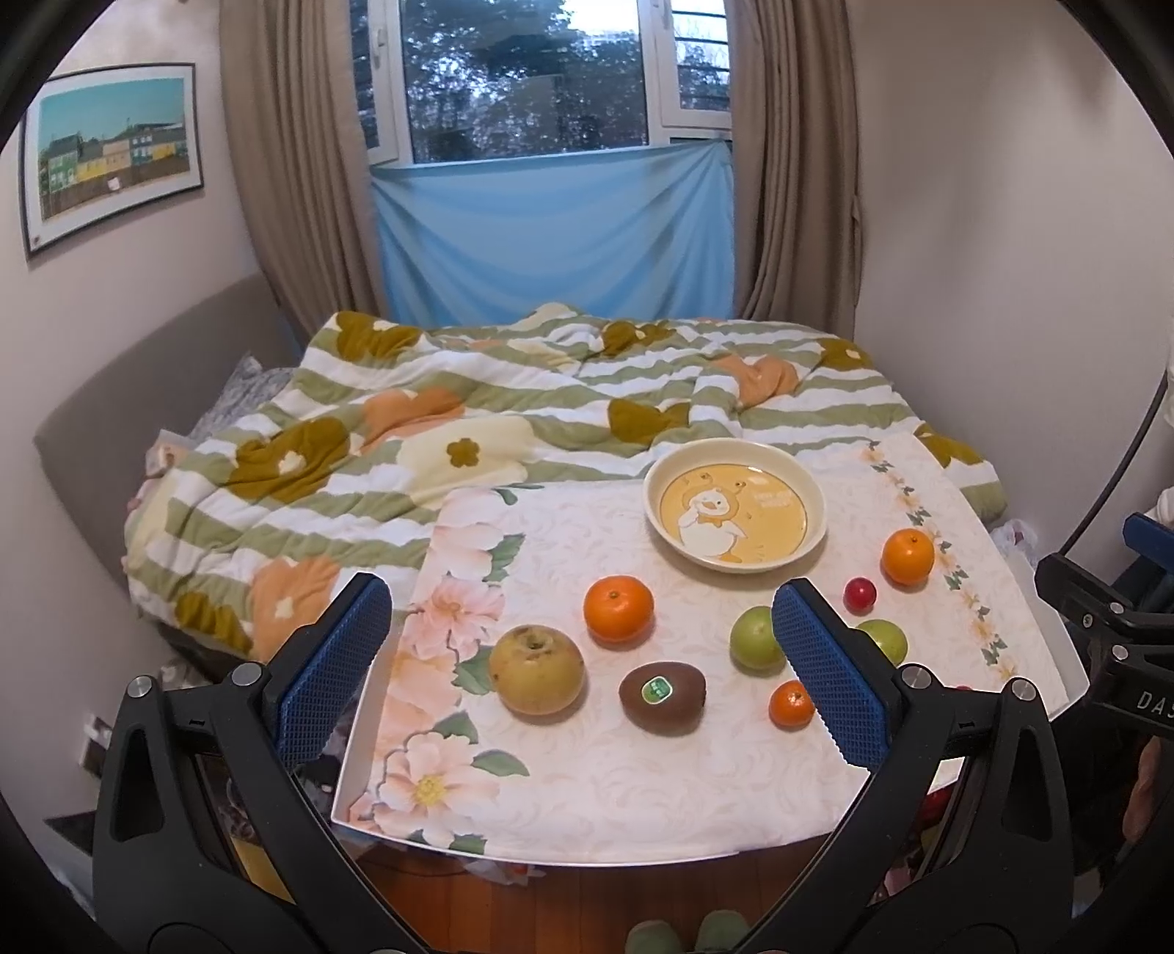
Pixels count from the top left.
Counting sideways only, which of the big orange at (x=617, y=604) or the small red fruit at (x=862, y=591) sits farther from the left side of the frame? the small red fruit
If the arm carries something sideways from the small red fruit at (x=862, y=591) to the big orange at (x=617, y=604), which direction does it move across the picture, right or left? left
